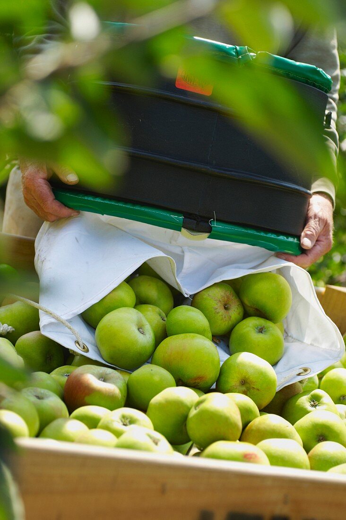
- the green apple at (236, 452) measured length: 7.9 centimeters
